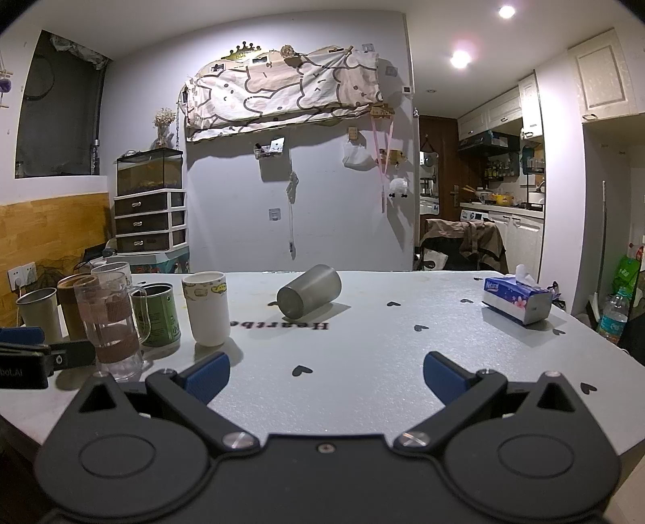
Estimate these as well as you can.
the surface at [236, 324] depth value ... 1.6 feet.
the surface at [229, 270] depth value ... 4.7 feet.
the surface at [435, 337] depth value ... 1.4 feet.
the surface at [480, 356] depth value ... 1.2 feet.
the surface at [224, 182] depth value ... 4.4 feet.
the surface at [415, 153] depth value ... 4.1 feet.
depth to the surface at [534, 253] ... 5.8 feet.
